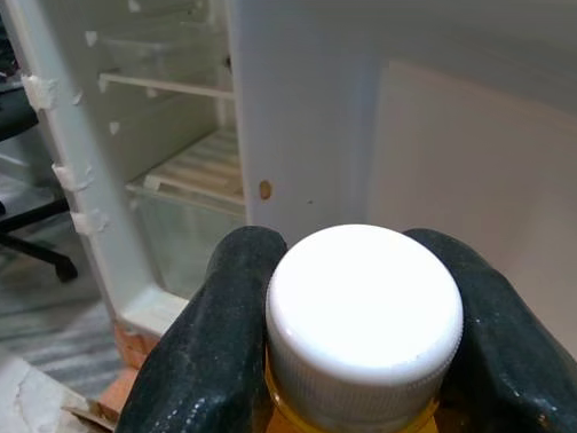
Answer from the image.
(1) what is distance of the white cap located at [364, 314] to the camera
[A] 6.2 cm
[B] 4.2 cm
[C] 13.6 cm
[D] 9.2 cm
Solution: A
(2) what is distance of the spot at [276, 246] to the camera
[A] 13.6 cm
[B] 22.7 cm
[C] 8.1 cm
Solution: C
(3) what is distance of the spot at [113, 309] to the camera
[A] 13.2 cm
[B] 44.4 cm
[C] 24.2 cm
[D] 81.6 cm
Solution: D
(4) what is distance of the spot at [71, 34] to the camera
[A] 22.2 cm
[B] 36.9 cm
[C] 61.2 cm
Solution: C
